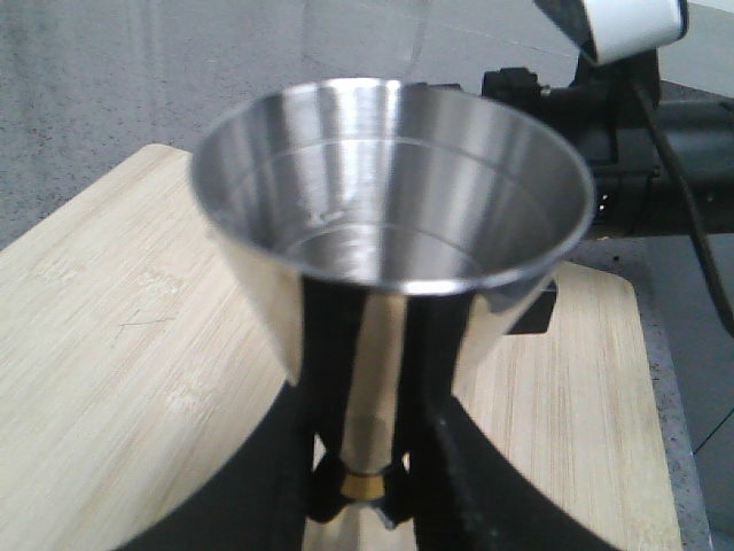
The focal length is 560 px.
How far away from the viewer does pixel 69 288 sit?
22.4cm

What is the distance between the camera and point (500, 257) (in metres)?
0.102

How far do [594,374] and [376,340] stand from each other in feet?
0.651

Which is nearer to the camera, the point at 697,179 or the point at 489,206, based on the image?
the point at 489,206

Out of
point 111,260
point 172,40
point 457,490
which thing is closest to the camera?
point 457,490

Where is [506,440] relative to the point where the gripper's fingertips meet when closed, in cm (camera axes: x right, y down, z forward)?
(5.0, 3.4, 8.7)

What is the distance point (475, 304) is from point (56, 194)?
0.296 metres

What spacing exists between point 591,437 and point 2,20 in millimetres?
527

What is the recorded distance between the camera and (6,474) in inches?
6.45

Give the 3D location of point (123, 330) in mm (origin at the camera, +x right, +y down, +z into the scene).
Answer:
(-91, 29, 212)

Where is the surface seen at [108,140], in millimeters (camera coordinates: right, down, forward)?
(-159, -69, 351)

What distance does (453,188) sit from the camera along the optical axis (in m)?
0.106

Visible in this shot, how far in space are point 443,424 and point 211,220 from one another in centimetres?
4.7

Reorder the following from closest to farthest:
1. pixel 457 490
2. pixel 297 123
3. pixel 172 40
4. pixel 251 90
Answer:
pixel 457 490, pixel 297 123, pixel 251 90, pixel 172 40

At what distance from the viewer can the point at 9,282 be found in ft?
0.722

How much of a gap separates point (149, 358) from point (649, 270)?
0.931 ft

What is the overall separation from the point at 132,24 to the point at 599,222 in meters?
0.457

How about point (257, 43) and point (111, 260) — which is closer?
point (111, 260)

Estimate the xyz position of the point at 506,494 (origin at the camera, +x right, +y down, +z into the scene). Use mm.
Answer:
(18, 31, 74)

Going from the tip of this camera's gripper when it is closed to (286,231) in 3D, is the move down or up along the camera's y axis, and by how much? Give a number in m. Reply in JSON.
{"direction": "up", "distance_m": 0.037}

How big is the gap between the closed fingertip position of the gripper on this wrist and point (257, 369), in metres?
0.101

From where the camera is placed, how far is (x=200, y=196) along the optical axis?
0.075 meters

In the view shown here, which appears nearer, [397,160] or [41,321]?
[397,160]

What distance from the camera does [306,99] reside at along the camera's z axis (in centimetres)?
9.8

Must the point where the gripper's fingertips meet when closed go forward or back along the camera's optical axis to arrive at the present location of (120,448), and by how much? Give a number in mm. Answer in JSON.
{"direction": "forward", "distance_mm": 60}

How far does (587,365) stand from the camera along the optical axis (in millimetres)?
240

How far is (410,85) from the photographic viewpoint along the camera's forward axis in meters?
0.100
